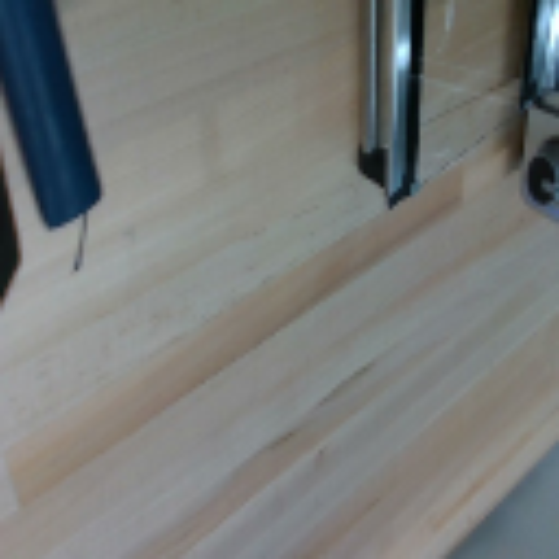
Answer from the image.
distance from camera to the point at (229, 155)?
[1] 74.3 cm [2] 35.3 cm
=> 2
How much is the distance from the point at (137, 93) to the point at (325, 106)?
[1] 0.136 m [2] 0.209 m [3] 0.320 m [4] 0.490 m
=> 1
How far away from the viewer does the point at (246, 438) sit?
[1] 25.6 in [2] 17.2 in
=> 2
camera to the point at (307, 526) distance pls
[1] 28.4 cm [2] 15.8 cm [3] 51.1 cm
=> 3
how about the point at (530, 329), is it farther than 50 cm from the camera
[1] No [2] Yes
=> 2
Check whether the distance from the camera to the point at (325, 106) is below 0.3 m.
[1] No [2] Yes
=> 1
